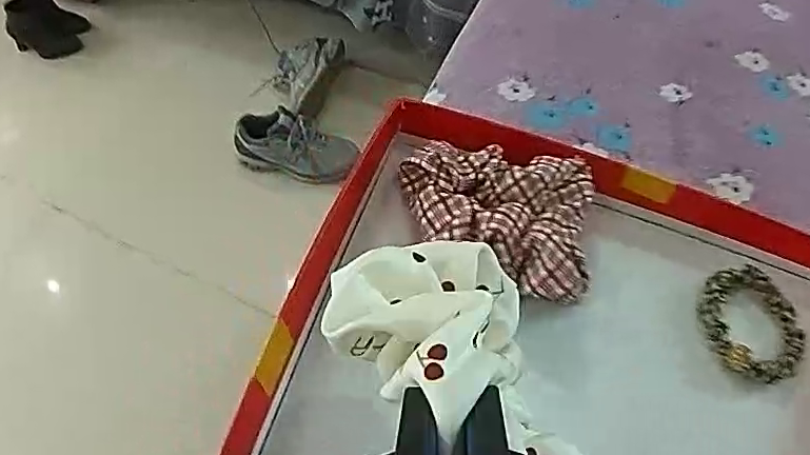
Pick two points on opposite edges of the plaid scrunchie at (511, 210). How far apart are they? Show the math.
Real size ≈ 7.7 cm
Edge pixels: (404, 201), (582, 234)
Size in the image = √((582 − 404)² + (234 − 201)²) = 181 px
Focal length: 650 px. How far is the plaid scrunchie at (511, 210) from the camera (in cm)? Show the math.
Distance = focal length × real size ÷ size in the image = 650 × 7.7 ÷ 181 = 27.7 cm
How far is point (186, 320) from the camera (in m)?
1.09
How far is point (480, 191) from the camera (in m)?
0.27
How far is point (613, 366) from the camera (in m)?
0.27
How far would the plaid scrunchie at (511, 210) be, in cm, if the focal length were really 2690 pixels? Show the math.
Distance = focal length × real size ÷ size in the image = 2690 × 7.7 ÷ 181 = 114.4 cm
